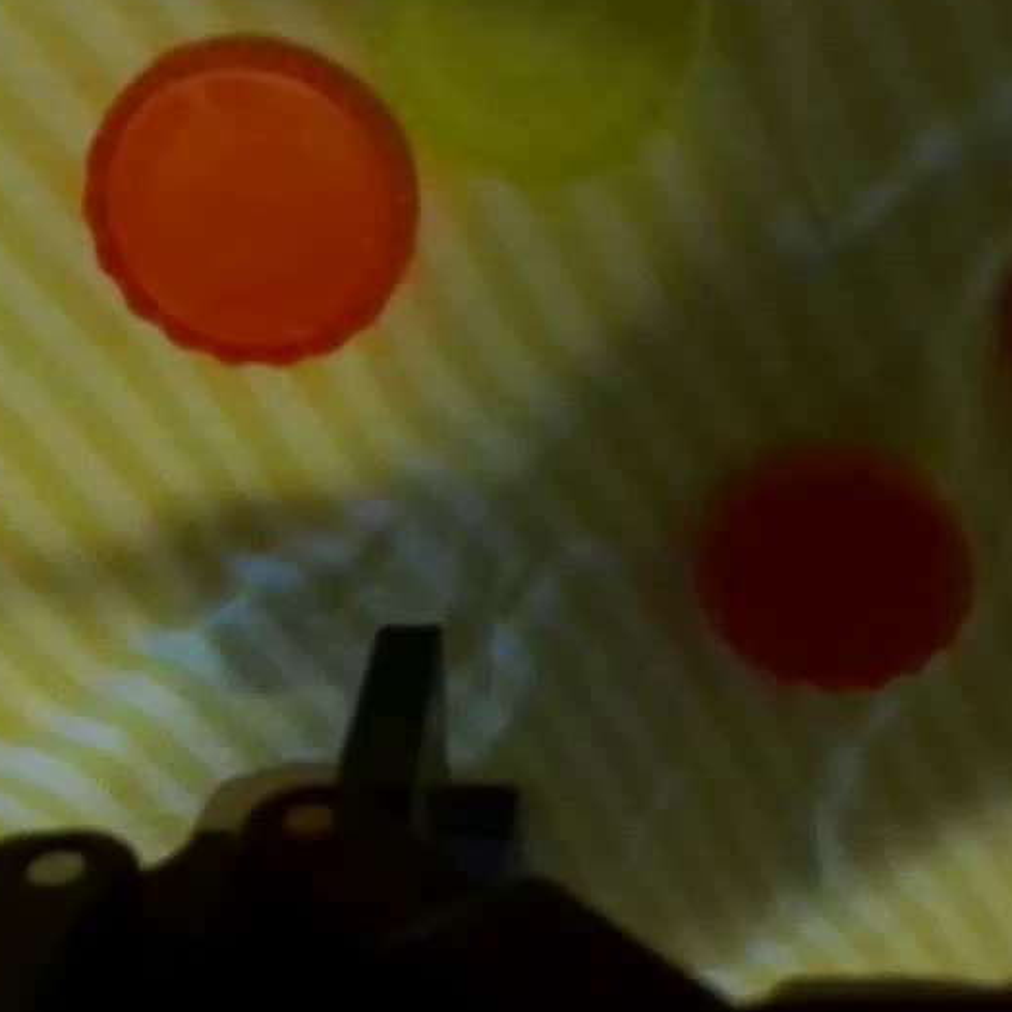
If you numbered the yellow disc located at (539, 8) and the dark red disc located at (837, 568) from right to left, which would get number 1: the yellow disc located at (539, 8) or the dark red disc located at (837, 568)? the dark red disc
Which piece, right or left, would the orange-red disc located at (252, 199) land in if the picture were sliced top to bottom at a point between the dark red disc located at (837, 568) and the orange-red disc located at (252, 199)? left
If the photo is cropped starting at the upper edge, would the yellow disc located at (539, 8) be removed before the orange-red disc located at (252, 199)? yes
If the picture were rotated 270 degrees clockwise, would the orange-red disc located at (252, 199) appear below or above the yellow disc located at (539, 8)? below
